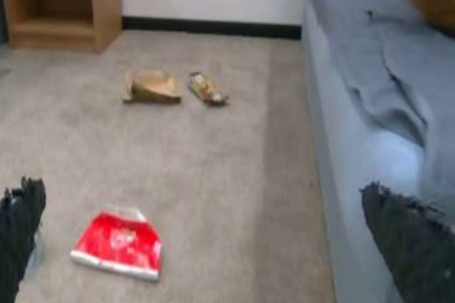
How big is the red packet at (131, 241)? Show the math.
Actual size: about 15.1 cm
Opposite edges: (84, 231), (161, 248)
Size in the image = sqrt((161 - 84)^2 + (248 - 231)^2) = 79 px
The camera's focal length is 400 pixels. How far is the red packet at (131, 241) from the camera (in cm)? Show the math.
Distance = focal length * actual size / size in the image = 400 * 15.1 / 79 = 76.5 cm
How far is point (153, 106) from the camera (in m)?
1.26
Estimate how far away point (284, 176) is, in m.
0.97
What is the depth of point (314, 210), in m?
0.87
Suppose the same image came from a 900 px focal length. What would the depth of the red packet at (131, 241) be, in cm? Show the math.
Distance = focal length * actual size / size in the image = 900 * 15.1 / 79 = 172.0 cm
